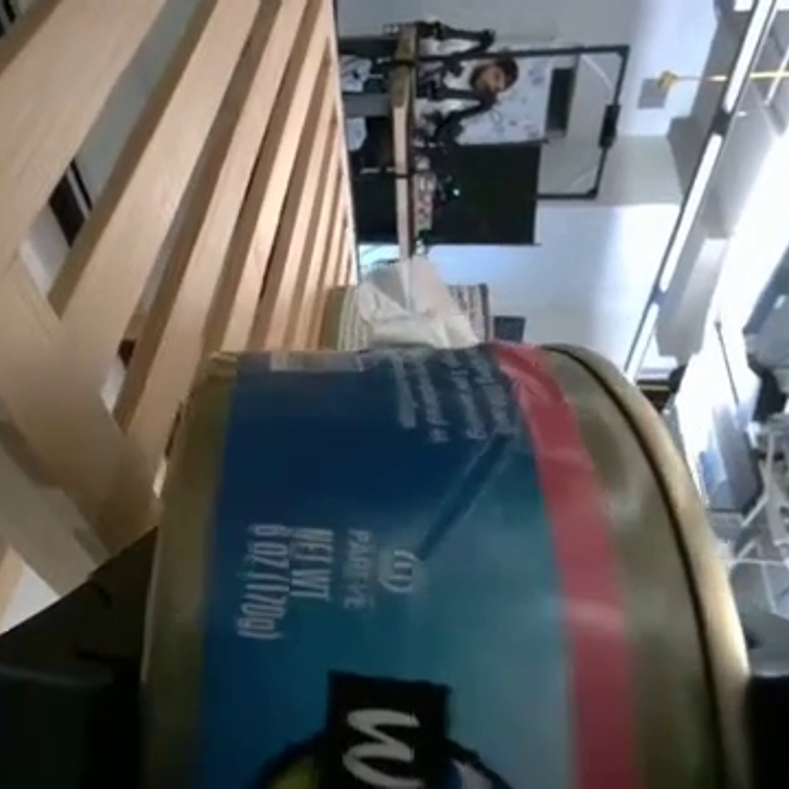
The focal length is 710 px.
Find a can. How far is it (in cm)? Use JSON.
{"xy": [443, 614], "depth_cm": 5.9}
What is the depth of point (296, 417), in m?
0.074
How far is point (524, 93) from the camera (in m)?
2.340
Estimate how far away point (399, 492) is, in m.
0.066
